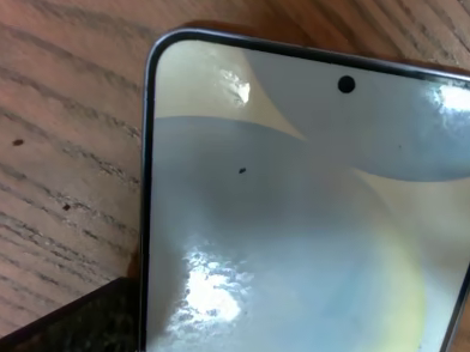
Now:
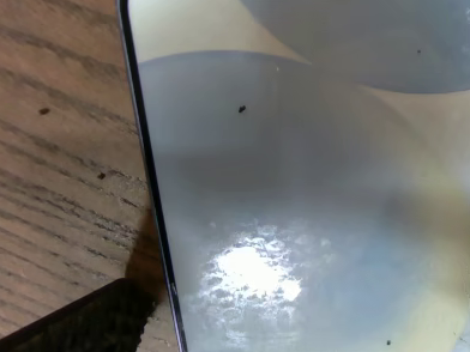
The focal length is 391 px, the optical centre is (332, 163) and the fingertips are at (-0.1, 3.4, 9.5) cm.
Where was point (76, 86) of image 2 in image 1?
[53, 123]
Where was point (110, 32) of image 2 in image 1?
[96, 80]
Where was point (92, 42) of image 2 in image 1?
[77, 86]
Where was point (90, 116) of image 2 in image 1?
[64, 152]
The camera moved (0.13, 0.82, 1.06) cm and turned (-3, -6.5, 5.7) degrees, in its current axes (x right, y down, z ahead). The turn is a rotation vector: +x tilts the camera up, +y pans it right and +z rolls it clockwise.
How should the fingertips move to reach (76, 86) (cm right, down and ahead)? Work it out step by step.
Match in image 1: (53, 123)
Lens distortion: small
Corrected for the turn = (53, 123) rotated by (3, 6.5, -5.7) degrees = (111, 130)
Disparity in y = 130 - 86 = 44 px
Pixels from centre = 130 - 163 = -33 px
Depth = (focal length × move down - pixels from centre × move ahead) / disparity = (391 × 0.82 - (-33) × 1.06) / 44 = (320.62 - (-34.98)) / 44 = 355.6 / 44 = 8.1 cm
Right of the camera = (x - centre x) × depth / focal length = (76 - 332) × 8.1 / 391 = -5.3 cm
Down from the camera = (y - centre y) × depth / focal length = (86 - 163) × 8.1 / 391 = -1.6 cm
Offset = (right, down, depth) - fingertips = (-5.3, -1.6, 8.1) - (-0.1, 3.4, 9.5) = (-5.2, -5.0, -1.4) cm
Between the fingers? no
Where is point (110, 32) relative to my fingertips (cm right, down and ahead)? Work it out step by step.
Match in image 1: (96, 80)
Lens distortion: small
Corrected for the turn = (96, 80) rotated by (3, 6.5, -5.7) degrees = (143, 85)
Disparity in y = 85 - 32 = 53 px
Pixels from centre = 85 - 163 = -78 px
Depth = (focal length × move down - pixels from centre × move ahead) / disparity = (391 × 0.82 - (-78) × 1.06) / 53 = (320.62 - (-82.68)) / 53 = 403.3 / 53 = 7.6 cm
Right of the camera = (x - centre x) × depth / focal length = (110 - 332) × 7.6 / 391 = -4.3 cm
Down from the camera = (y - centre y) × depth / focal length = (32 - 163) × 7.6 / 391 = -2.5 cm
Offset = (right, down, depth) - fingertips = (-4.3, -2.5, 7.6) - (-0.1, 3.4, 9.5) = (-4.2, -5.9, -1.9) cm
Between the fingers? no
